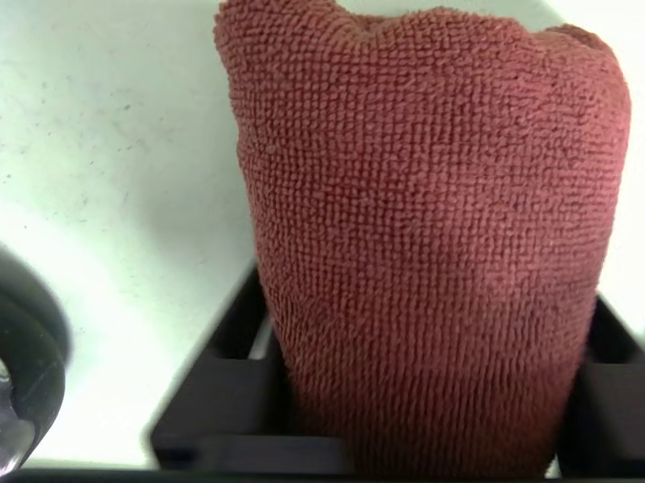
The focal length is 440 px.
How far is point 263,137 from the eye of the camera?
7.1 cm

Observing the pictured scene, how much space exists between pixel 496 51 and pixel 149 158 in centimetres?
9.9

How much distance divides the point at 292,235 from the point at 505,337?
38 millimetres

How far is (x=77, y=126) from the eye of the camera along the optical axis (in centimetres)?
12.5

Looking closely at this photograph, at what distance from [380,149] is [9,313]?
127mm

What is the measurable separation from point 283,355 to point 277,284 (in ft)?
0.048

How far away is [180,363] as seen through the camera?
160 mm

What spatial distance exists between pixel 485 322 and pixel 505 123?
0.100 feet

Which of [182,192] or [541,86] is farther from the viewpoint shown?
[182,192]

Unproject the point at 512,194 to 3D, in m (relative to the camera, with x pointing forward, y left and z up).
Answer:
(0.063, -0.029, 0.007)

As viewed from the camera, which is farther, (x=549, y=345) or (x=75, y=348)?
(x=75, y=348)

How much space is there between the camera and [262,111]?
0.069 meters

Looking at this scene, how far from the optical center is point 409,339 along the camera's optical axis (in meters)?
0.069

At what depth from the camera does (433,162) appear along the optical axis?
0.206 feet

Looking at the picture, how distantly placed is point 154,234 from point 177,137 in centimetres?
3.2

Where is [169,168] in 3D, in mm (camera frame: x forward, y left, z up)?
(128, 42, 21)

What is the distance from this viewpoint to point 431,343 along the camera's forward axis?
68 mm

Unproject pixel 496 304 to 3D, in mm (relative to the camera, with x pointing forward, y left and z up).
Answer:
(66, -27, -10)

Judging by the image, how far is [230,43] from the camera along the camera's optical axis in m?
0.071

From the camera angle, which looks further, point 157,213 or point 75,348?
point 75,348

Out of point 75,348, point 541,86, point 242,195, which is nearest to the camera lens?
point 541,86

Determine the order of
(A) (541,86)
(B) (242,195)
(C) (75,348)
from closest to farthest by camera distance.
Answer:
(A) (541,86), (B) (242,195), (C) (75,348)

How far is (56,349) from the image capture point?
5.89 inches
